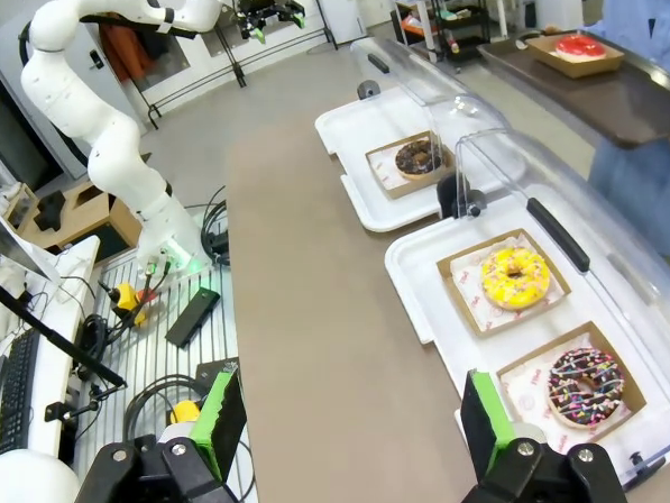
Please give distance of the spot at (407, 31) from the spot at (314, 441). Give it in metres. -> 3.53
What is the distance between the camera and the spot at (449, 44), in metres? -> 2.74
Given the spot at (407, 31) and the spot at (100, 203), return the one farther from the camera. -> spot at (407, 31)
